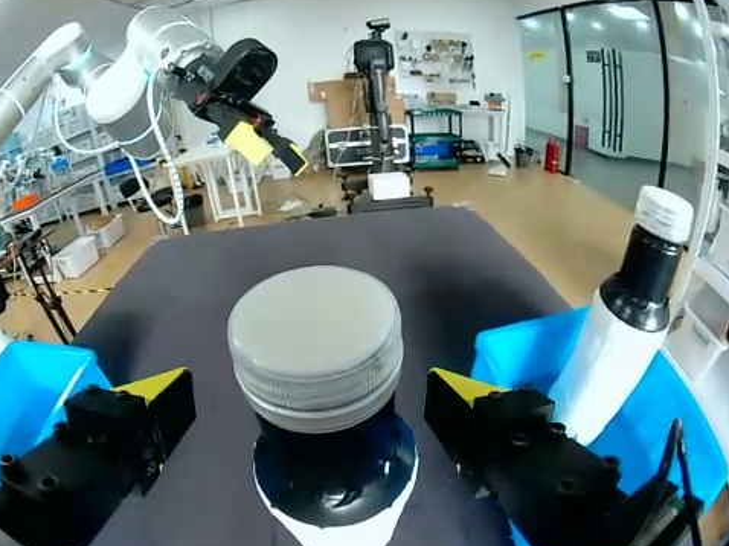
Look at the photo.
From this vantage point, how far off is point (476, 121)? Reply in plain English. About 402 centimeters.
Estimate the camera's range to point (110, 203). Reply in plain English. 343 centimeters, roughly.
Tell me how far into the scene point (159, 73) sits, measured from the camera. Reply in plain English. Around 28 centimeters.
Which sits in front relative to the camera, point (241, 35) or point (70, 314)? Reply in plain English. Point (70, 314) is nearer the lens.
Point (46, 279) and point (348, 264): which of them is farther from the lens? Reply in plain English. Farther: point (46, 279)
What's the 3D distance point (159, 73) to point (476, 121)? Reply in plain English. Looks like 458 centimeters.
